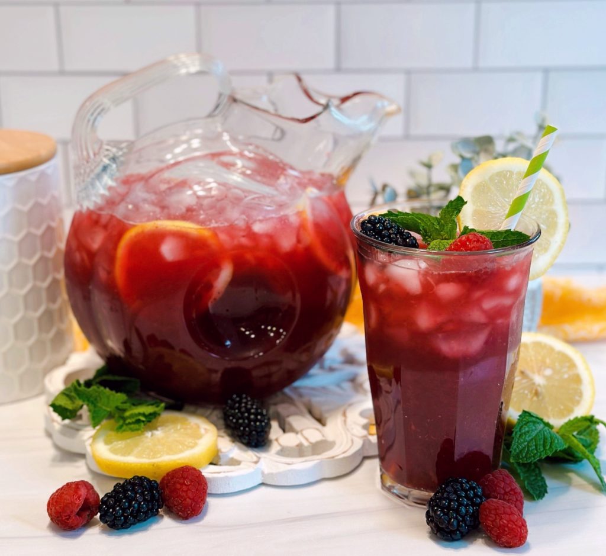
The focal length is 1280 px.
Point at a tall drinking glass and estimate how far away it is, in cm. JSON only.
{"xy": [439, 354], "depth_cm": 58.7}
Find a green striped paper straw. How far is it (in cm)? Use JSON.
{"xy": [529, 177], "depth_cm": 58.3}
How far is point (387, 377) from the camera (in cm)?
60.8
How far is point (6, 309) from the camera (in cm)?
70.9
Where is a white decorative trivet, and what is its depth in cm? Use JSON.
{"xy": [296, 418], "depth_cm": 67.4}
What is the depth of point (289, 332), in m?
0.663
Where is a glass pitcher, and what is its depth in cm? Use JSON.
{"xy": [218, 233], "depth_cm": 63.8}
